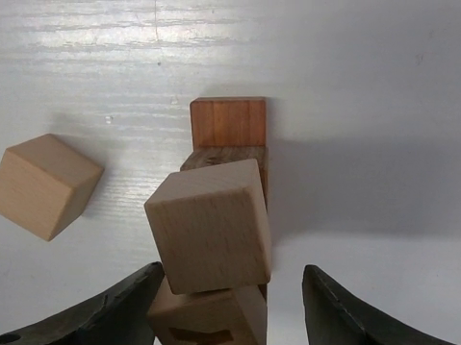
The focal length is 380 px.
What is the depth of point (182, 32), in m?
0.149
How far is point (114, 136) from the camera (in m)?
0.169
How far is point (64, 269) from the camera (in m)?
0.202
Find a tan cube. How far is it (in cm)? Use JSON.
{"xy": [43, 184], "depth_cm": 15.1}
